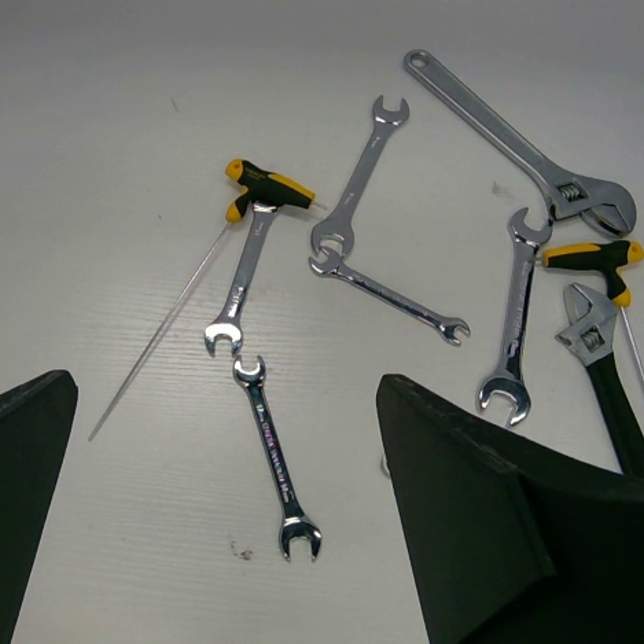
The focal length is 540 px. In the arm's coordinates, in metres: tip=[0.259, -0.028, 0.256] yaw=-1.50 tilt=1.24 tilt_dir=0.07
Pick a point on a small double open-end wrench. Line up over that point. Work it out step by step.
Small double open-end wrench: at (275, 460)
Spot straight below the gripper: (235, 469)
Error right in the image ~ 0.028 m
Error up in the image ~ 0.006 m
Image right, in the arm's axes = (cos(yaw), sin(yaw)) = (cos(-1.50), sin(-1.50)) = (0.071, -0.997)
Image up, in the arm's axes = (-sin(yaw), cos(yaw)) = (0.997, 0.071)
Move = error right * image right + error up * image up = 0.028 * (0.071, -0.997) + 0.006 * (0.997, 0.071) = (0.008, -0.027) m
Target = tip + move = (0.259, -0.028) + (0.008, -0.027) = (0.267, -0.055) m
Length of the move = sqrt(0.008**2 + (-0.027)**2) = 0.028 m
Lined up to begin with (within 0.02 m)? 0.028 >= 0.02, so no
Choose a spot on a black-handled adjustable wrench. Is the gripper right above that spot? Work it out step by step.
Black-handled adjustable wrench: at (608, 385)
Spot straight below the gripper: (235, 469)
Error right in the image ~ 0.273 m
Error up in the image ~ 0.059 m
Image right, in the arm's axes = (cos(yaw), sin(yaw)) = (cos(-1.50), sin(-1.50)) = (0.071, -0.997)
Image up, in the arm's axes = (-sin(yaw), cos(yaw)) = (0.997, 0.071)
Move = error right * image right + error up * image up = 0.273 * (0.071, -0.997) + 0.059 * (0.997, 0.071) = (0.078, -0.268) m
Target = tip + move = (0.259, -0.028) + (0.078, -0.268) = (0.337, -0.296) m
Length of the move = sqrt(0.078**2 + (-0.268)**2) = 0.279 m
Lined up (within 0.02 m)? 0.279 >= 0.02, so no
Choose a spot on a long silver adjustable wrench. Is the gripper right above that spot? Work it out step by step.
Long silver adjustable wrench: at (525, 142)
Spot straight below the gripper: (235, 469)
Error right in the image ~ 0.249 m
Error up in the image ~ 0.273 m
Image right, in the arm's axes = (cos(yaw), sin(yaw)) = (cos(-1.50), sin(-1.50)) = (0.071, -0.997)
Image up, in the arm's axes = (-sin(yaw), cos(yaw)) = (0.997, 0.071)
Move = error right * image right + error up * image up = 0.249 * (0.071, -0.997) + 0.273 * (0.997, 0.071) = (0.290, -0.229) m
Target = tip + move = (0.259, -0.028) + (0.290, -0.229) = (0.549, -0.257) m
Length of the move = sqrt(0.290**2 + (-0.229)**2) = 0.370 m
Lined up (within 0.02 m)? 0.370 >= 0.02, so no
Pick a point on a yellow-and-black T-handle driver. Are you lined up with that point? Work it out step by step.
Yellow-and-black T-handle driver: at (269, 191)
Spot straight below the gripper: (235, 469)
Error right in the image ~ 0.026 m
Error up in the image ~ 0.215 m
Image right, in the arm's axes = (cos(yaw), sin(yaw)) = (cos(-1.50), sin(-1.50)) = (0.071, -0.997)
Image up, in the arm's axes = (-sin(yaw), cos(yaw)) = (0.997, 0.071)
Move = error right * image right + error up * image up = 0.026 * (0.071, -0.997) + 0.215 * (0.997, 0.071) = (0.216, -0.011) m
Target = tip + move = (0.259, -0.028) + (0.216, -0.011) = (0.475, -0.039) m
Length of the move = sqrt(0.216**2 + (-0.011)**2) = 0.216 m
Lined up (within 0.02 m)? 0.216 >= 0.02, so no
